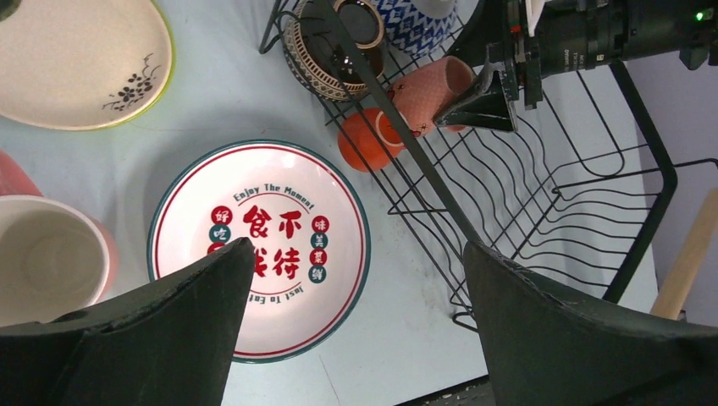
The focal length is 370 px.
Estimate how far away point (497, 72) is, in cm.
27.1
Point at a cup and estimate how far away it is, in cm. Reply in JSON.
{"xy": [58, 251], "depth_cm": 27.9}
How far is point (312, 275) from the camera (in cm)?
36.1
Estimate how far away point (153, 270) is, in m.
0.28
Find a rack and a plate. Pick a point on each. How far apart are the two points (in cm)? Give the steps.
Rack: at (521, 190), depth: about 52.6 cm
Plate: at (262, 192), depth: about 34.6 cm
Gap across the image: about 32.6 cm
Depth gap = 52.6 - 34.6 = 18.0 cm
Total distance = sqrt(gap across the image^2 + depth gap^2) = sqrt(32.6^2 + 18.0^2) = 37.2 cm
